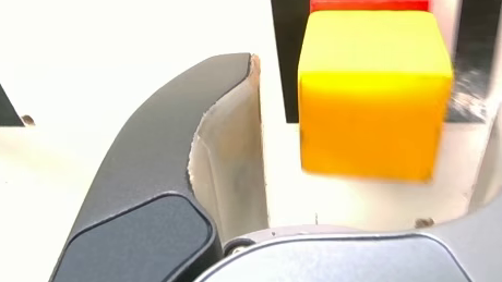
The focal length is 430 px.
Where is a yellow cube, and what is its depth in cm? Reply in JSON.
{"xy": [373, 70], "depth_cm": 11.3}
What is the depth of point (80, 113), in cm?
25.4
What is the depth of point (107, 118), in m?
0.252
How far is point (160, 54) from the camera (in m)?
0.219
